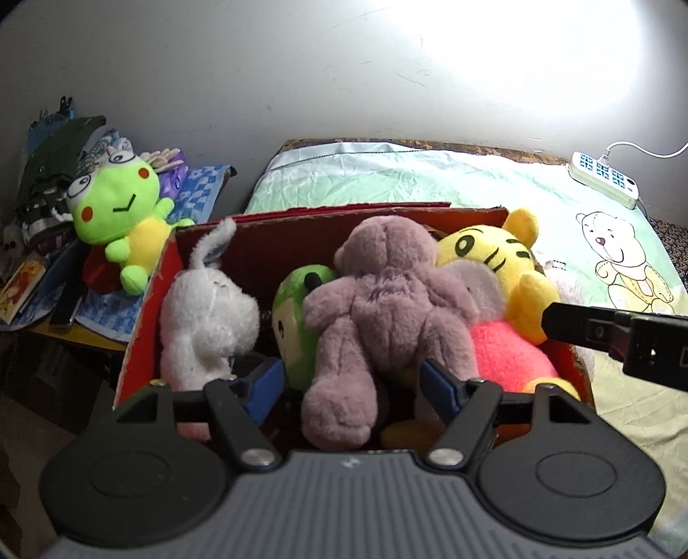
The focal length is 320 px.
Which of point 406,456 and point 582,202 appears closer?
point 406,456

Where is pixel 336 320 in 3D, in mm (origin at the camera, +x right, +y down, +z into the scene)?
(-11, 20, 185)

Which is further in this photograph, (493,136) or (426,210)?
(493,136)

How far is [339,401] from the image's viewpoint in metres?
0.149

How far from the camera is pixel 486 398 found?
8.7 cm

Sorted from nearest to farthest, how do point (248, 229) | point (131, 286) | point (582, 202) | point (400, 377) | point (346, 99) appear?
point (400, 377) < point (248, 229) < point (131, 286) < point (582, 202) < point (346, 99)

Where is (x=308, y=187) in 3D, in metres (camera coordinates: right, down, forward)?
(-0.074, -0.159, 0.496)

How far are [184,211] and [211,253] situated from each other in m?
0.331

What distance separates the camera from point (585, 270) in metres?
0.372

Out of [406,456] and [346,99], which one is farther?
[346,99]

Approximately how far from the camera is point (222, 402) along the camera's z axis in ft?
0.269

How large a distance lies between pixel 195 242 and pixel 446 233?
21.4 cm

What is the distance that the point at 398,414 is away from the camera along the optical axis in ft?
0.604

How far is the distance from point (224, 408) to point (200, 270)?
15.8 centimetres

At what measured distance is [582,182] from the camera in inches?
20.16

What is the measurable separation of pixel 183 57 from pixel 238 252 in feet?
1.776

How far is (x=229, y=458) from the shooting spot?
6.1 centimetres

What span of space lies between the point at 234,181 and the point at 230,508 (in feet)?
2.542

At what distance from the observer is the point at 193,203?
1.640ft

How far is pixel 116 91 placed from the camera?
0.486 meters

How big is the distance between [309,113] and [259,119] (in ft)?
0.359

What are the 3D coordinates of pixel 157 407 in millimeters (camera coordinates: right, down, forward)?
(-56, 34, 73)

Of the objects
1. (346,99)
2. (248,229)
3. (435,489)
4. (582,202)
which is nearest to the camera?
(435,489)
